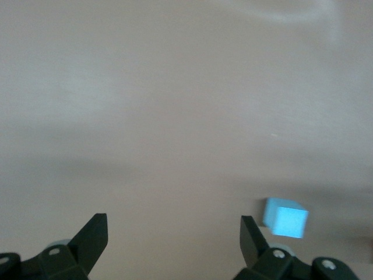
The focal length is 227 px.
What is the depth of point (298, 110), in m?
0.490
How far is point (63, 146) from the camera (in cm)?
50.1
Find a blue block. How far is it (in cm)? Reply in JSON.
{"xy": [285, 219], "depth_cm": 45.1}
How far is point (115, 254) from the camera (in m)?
0.518
